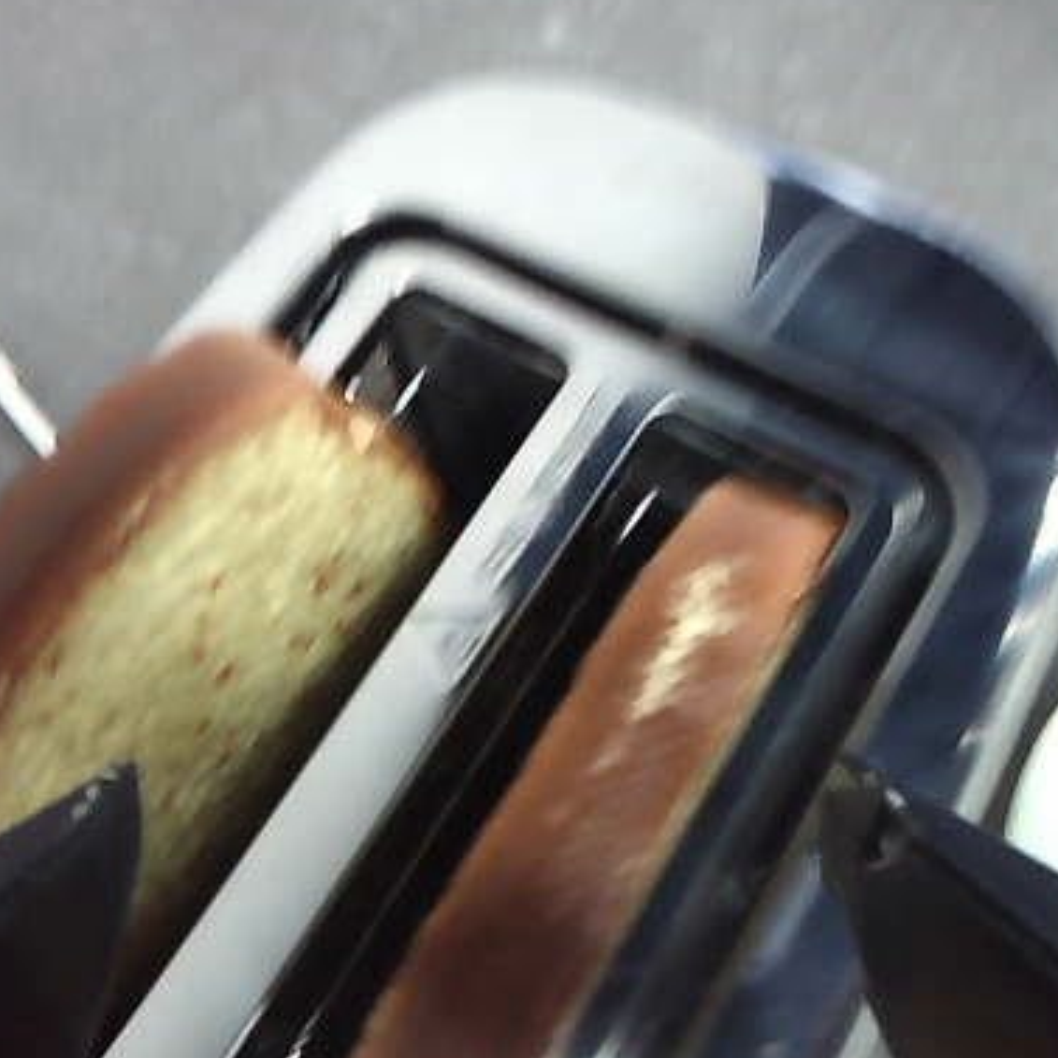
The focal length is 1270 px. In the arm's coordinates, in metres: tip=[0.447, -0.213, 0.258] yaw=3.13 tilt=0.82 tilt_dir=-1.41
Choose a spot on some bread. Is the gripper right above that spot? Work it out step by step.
Bread: pixel (582, 854)
Where the gripper would land: (510, 838)
Offset right in the picture ~ 0.008 m
Offset up in the picture ~ -0.003 m
Picture right, in the arm's axes = (cos(yaw), sin(yaw)) = (cos(3.13), sin(3.13)) = (-1.000, 0.012)
Picture up, in the arm's axes = (-sin(yaw), cos(yaw)) = (-0.012, -1.000)
Move = offset right * picture right + offset up * picture up = 0.008 * (-1.000, 0.012) + (-0.003) * (-0.012, -1.000) = (-0.008, 0.003) m
Goal = tip + move = (0.447, -0.213) + (-0.008, 0.003) = (0.439, -0.210) m
Distance to move = sqrt((-0.008)**2 + 0.003**2) = 0.009 m
Lined up (within 0.02 m)? 0.009 < 0.02, so yes
